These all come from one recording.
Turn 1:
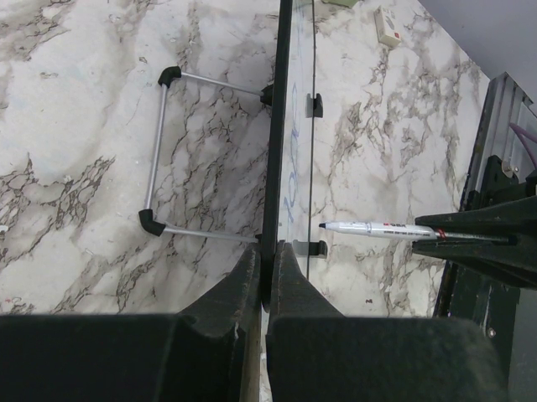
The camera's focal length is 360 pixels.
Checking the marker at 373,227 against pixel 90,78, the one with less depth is the marker at 373,227.
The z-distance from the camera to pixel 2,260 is 25.2 centimeters.
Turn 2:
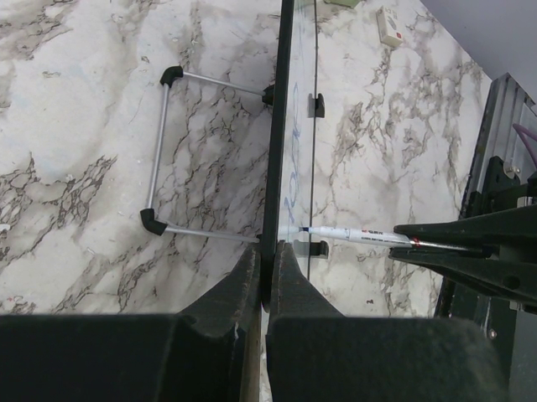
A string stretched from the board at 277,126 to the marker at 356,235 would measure 13.4 centimeters.
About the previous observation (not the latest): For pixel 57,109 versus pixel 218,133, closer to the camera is pixel 57,109.
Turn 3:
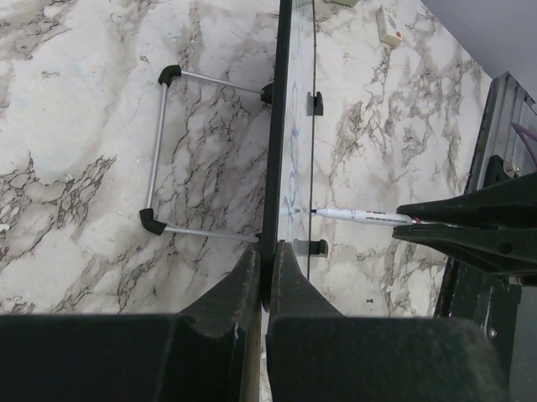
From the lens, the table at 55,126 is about 29.0 centimeters away.
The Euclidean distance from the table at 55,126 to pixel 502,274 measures 35.2 centimeters.
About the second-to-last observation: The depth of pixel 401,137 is 48.3 centimeters.
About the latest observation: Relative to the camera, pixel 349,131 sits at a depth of 43.8 centimeters.
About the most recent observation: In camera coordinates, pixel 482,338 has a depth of 3.3 centimeters.
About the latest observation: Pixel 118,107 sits 31.7 centimeters from the camera.
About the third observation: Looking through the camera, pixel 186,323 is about 3.8 centimeters away.
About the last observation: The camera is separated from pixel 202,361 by 4.5 centimeters.
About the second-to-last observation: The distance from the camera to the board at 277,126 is 14.7 centimeters.
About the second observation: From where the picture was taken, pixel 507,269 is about 19.5 centimeters away.
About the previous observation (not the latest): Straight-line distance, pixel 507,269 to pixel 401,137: 31.7 centimeters.
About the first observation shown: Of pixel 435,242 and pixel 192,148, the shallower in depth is pixel 435,242.
